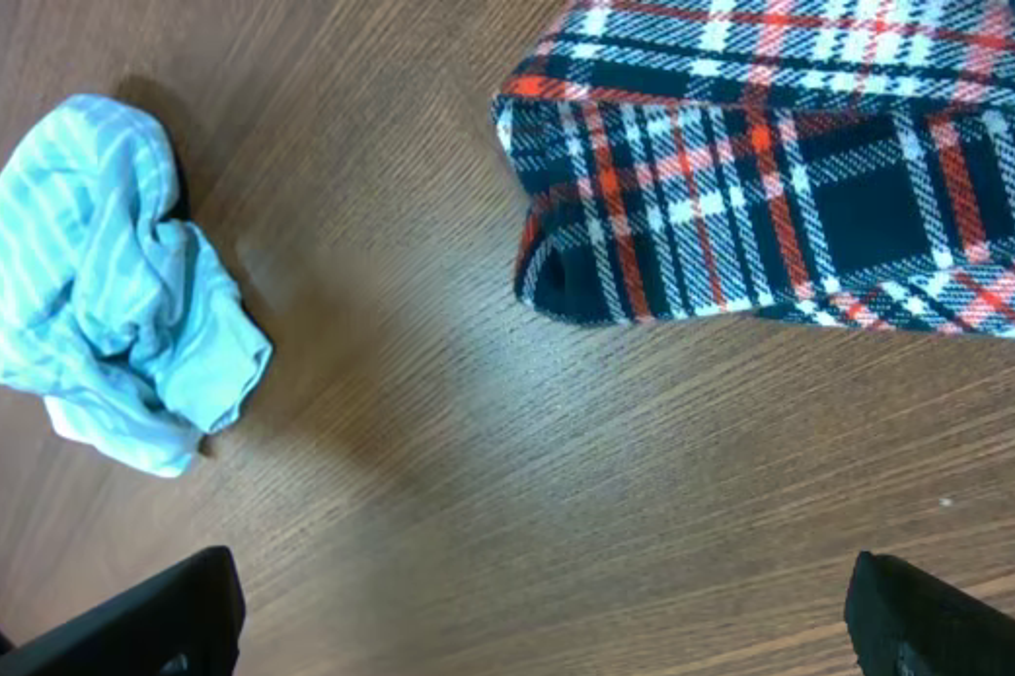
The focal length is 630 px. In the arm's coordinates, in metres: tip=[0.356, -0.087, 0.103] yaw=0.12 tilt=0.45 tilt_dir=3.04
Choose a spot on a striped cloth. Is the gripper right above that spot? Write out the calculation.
Striped cloth: pixel (865, 164)
Going straight down, the gripper lands at: (719, 354)
Offset right in the image: about 0.032 m
Offset up in the image: about 0.058 m
Image right, in the arm's axes = (cos(yaw), sin(yaw)) = (cos(0.12), sin(0.12)) = (0.993, 0.120)
Image up, in the arm's axes = (-sin(yaw), cos(yaw)) = (-0.120, 0.993)
Move = offset right * image right + offset up * image up = 0.032 * (0.993, 0.120) + 0.058 * (-0.120, 0.993) = (0.025, 0.061) m
New position = tip + move = (0.356, -0.087) + (0.025, 0.061) = (0.381, -0.026) m
Distance to move = sqrt(0.025^2 + 0.061^2) = 0.066 m
Lined up (within 0.02 m)? 0.066 >= 0.02, so no
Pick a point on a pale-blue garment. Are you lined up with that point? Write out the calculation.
Pale-blue garment: pixel (108, 328)
Going straight down, the gripper lands at: (719, 354)
Offset right in the image: about -0.259 m
Offset up in the image: about -0.018 m (as if seen from straight overhead; perspective puts the point's pixel above the landing spot)
Image right, in the arm's axes = (cos(yaw), sin(yaw)) = (cos(0.12), sin(0.12)) = (0.993, 0.120)
Image up, in the arm's axes = (-sin(yaw), cos(yaw)) = (-0.120, 0.993)
Move = offset right * image right + offset up * image up = -0.259 * (0.993, 0.120) + (-0.018) * (-0.120, 0.993) = (-0.255, -0.049) m
New position = tip + move = (0.356, -0.087) + (-0.255, -0.049) = (0.101, -0.136) m
Distance to move = sqrt((-0.255)^2 + (-0.049)^2) = 0.260 m
Lined up (within 0.02 m)? 0.260 >= 0.02, so no
